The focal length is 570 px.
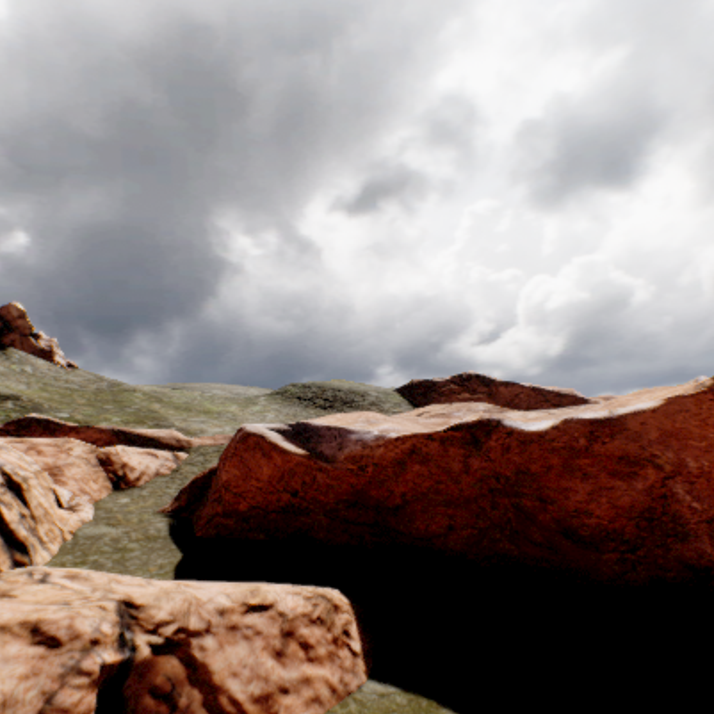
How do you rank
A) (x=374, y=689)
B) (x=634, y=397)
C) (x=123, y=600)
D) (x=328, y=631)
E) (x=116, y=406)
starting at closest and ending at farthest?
(x=123, y=600)
(x=374, y=689)
(x=328, y=631)
(x=634, y=397)
(x=116, y=406)

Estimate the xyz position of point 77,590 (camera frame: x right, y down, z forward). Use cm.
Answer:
(-749, 632, 1444)

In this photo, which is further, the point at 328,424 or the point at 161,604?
the point at 328,424

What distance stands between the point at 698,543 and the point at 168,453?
103ft

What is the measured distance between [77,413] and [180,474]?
20.4 m

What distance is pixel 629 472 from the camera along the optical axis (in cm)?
2096

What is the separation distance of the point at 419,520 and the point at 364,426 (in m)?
4.82

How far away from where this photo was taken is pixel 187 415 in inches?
2185

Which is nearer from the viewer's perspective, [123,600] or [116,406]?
[123,600]

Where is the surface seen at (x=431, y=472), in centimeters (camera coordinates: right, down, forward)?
(309, 500, 2372)

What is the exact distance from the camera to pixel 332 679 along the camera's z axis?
15.4 metres

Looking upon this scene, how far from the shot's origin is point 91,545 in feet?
81.5

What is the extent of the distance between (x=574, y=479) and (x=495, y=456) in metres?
2.97

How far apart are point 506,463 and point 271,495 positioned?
1053 centimetres

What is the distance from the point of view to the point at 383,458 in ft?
78.0

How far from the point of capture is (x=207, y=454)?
40.5 meters

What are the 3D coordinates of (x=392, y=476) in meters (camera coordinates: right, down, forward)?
(1.47, 5.21, 23.94)

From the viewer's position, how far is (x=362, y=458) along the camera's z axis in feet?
79.3

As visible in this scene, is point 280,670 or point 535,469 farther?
point 535,469

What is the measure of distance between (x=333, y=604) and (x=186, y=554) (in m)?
9.64

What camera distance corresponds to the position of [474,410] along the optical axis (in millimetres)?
33881

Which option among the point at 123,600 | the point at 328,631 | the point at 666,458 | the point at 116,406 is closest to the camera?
the point at 123,600

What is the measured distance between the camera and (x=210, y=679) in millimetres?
13573
